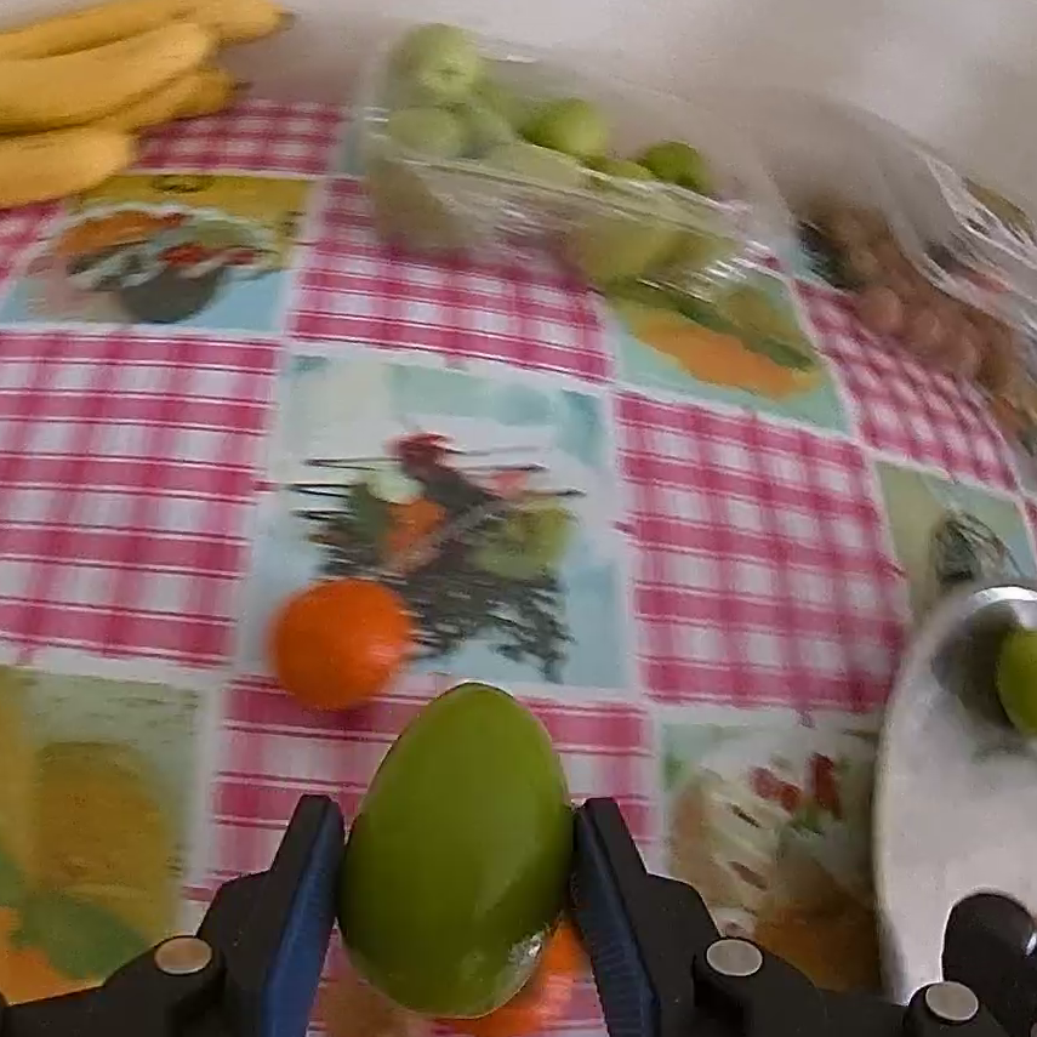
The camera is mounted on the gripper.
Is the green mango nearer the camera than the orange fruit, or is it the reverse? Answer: green mango
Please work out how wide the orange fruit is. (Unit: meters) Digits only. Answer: 0.037
